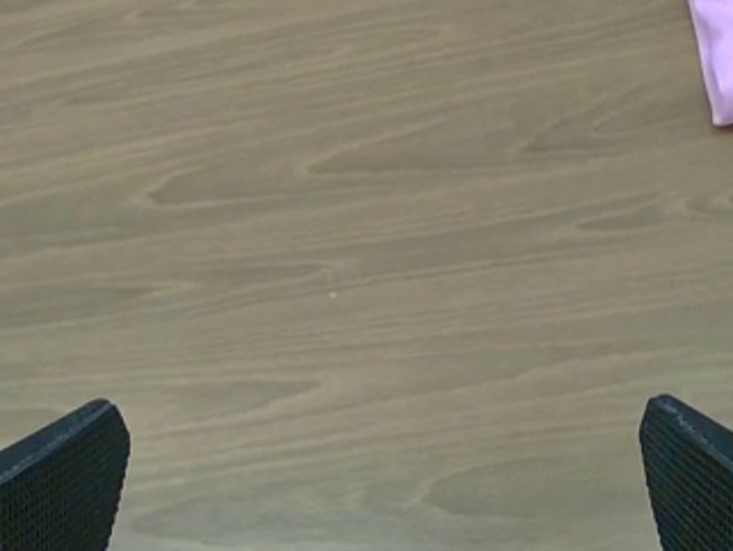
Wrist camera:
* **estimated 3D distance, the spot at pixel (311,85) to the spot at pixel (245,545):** 0.298 m
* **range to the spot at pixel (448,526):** 0.422 m
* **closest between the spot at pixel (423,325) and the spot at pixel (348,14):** the spot at pixel (423,325)
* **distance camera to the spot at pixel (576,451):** 0.422 m
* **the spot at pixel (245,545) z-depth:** 0.448 m
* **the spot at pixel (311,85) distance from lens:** 0.594 m
